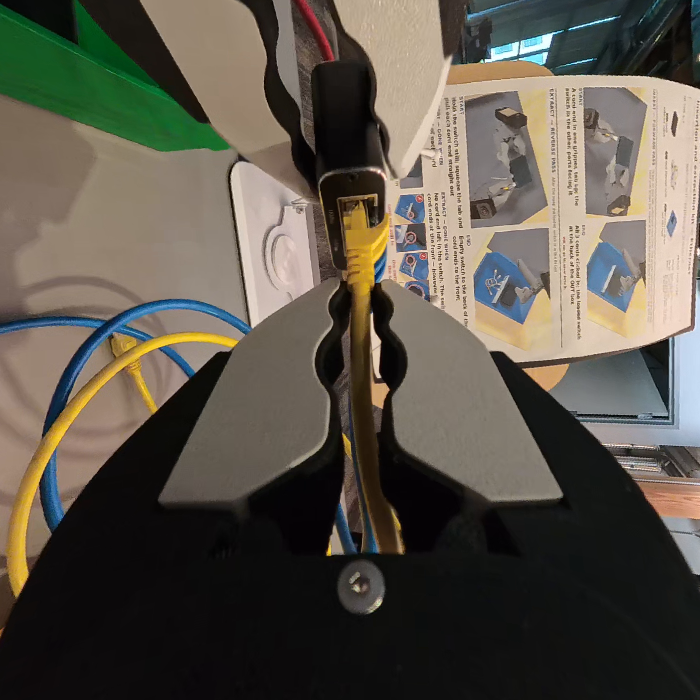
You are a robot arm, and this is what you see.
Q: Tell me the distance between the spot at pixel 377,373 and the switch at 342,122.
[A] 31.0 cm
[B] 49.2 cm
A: A
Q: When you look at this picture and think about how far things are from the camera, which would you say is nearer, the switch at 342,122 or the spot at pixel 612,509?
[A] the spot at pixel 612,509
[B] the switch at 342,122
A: A
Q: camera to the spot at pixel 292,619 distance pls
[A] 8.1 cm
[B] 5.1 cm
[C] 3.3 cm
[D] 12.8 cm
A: B
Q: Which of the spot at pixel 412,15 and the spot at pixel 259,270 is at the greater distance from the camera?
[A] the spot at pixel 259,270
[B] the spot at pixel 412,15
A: A
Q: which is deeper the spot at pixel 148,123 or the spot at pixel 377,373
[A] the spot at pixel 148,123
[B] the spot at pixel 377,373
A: B
